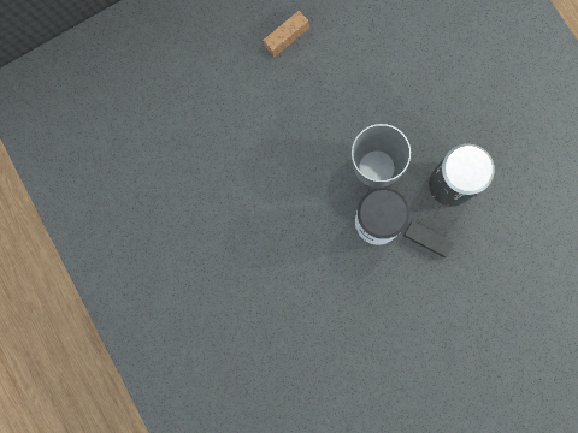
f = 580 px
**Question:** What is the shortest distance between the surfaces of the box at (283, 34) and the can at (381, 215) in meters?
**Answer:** 0.266

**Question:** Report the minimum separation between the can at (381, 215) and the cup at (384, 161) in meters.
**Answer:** 0.010

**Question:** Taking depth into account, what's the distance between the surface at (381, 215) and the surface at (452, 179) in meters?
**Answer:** 0.101

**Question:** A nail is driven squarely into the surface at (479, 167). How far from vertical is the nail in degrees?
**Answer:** 0

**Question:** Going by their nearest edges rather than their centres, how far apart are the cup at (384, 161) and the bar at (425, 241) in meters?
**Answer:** 0.061

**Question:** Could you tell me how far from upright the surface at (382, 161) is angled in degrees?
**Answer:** 89

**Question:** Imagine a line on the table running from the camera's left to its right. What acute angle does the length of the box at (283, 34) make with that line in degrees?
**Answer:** 40

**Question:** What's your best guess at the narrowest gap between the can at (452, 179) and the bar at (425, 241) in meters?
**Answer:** 0.045

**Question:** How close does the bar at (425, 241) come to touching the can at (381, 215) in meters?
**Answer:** 0.009

